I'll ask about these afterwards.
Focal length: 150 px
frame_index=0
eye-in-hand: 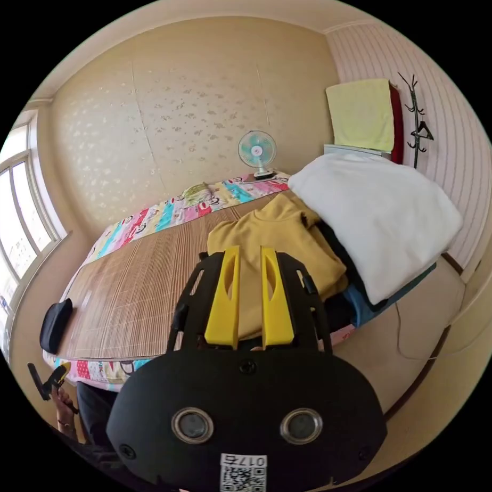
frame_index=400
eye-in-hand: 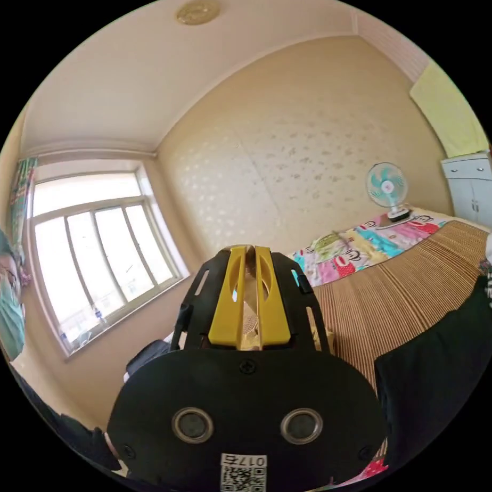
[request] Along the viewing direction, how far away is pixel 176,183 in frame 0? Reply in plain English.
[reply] Roughly 5.1 ft.
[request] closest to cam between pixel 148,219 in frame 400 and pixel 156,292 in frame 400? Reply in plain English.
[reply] Should be pixel 156,292 in frame 400.
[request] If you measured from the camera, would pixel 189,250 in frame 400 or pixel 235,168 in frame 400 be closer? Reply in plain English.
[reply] Pixel 235,168 in frame 400 is in front.
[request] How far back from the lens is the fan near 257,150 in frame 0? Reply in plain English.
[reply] About 4.4 ft from the camera.
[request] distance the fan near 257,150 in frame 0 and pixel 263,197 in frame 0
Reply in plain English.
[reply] Just about 2.3 ft.
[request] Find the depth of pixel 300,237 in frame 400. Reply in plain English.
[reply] About 5.2 ft from the camera.
